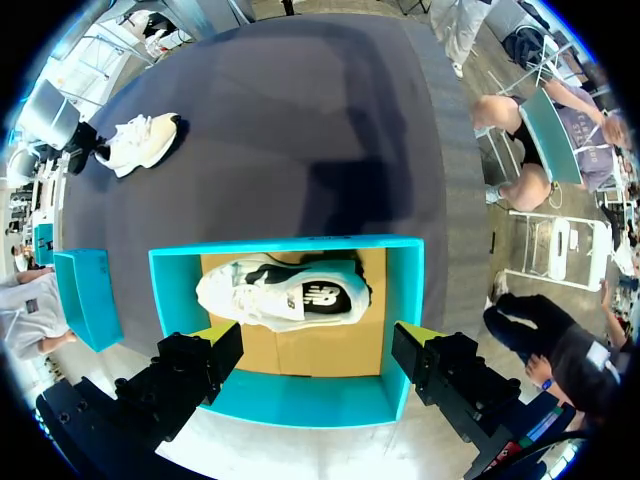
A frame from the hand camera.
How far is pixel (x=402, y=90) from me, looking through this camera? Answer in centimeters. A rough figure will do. Estimated at 33 centimeters.
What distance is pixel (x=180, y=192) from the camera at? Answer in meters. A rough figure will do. Roughly 0.37 meters from the viewpoint.
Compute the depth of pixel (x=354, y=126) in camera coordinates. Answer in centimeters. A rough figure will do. It's 34 centimeters away.
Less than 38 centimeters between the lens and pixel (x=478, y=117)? No.
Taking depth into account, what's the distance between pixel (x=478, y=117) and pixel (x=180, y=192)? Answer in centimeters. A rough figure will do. Straight line: 112 centimeters.
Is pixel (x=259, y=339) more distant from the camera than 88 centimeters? No.
